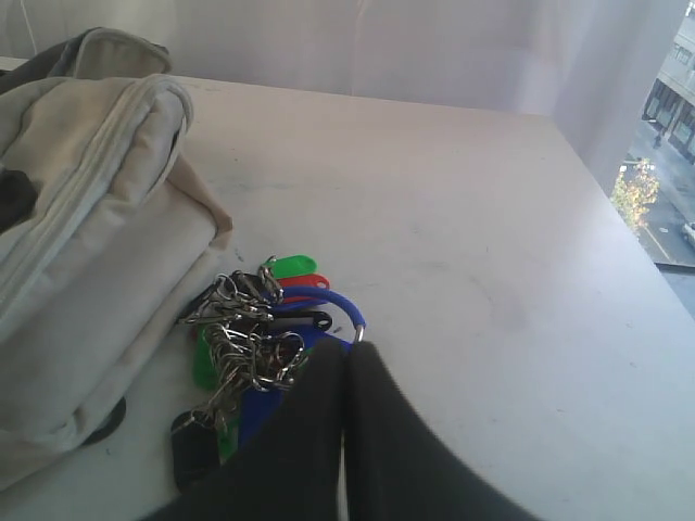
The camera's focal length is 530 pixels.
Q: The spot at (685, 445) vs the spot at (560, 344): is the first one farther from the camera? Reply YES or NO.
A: NO
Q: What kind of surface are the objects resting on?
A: They are resting on a smooth, pale tabletop.
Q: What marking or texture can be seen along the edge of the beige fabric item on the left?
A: It has a raised, stitched seam running along its edge.
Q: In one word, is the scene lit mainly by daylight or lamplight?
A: Daylight
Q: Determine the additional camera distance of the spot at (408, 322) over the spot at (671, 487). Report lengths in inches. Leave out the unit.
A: 3.2
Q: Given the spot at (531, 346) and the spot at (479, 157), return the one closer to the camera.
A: spot at (531, 346)
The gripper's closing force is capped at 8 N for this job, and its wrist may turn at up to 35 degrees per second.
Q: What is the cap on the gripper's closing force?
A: 8 N
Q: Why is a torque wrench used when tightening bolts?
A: It lets the user tighten a bolt to a set torque, so it is neither too loose nor too tight.
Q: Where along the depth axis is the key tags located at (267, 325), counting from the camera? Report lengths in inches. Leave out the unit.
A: 13.1
